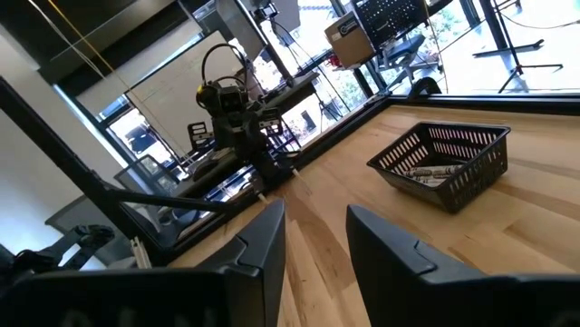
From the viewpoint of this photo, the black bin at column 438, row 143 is 0.43 m away.
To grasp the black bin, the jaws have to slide right.
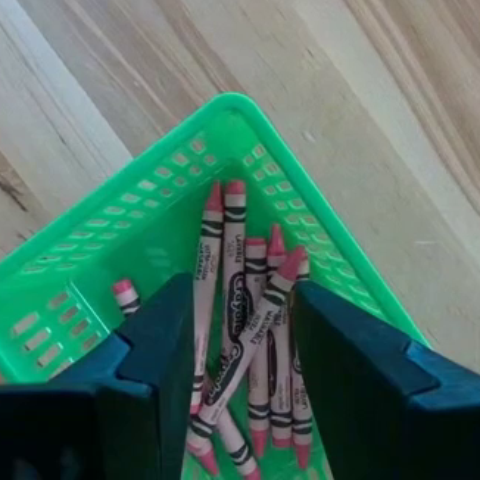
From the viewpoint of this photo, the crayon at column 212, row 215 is 0.19 m away.
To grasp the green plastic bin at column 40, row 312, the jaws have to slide left.
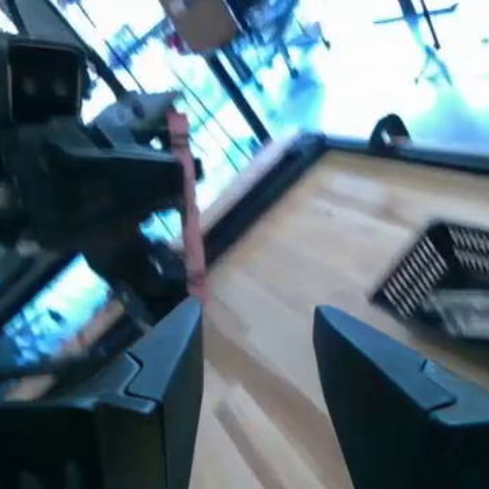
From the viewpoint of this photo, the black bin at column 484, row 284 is 0.41 m away.
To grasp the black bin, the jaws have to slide right.
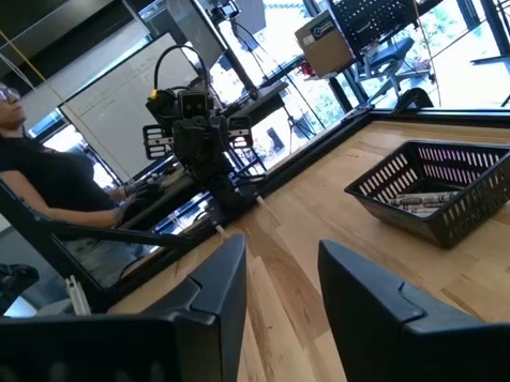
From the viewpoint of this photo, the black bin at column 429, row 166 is 0.43 m away.
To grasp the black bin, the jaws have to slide right.
